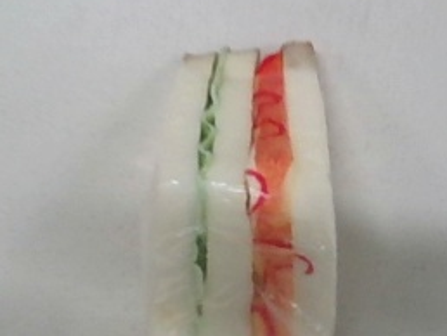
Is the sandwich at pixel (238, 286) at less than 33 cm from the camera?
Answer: yes
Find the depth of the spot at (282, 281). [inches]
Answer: 7.0 in
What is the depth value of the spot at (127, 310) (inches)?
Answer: 9.8 in
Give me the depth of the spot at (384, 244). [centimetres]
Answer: 24.2 cm
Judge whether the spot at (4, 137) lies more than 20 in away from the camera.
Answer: no
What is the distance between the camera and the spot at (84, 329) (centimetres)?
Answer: 25.1 cm
